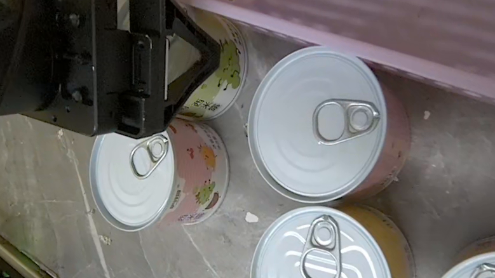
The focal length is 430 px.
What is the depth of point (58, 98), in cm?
20.6
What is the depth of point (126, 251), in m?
0.359
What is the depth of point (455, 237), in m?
0.241
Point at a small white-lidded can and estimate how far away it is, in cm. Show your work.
Location: (329, 138)
Edge pixels: (268, 183), (378, 81)
Apparent size = √((378 − 268)² + (183 − 81)²) = 150 px
Real size ≈ 7.4 cm
Depth = focal length × real size / apparent size = 430 × 7.4 / 150 = 21.2 cm
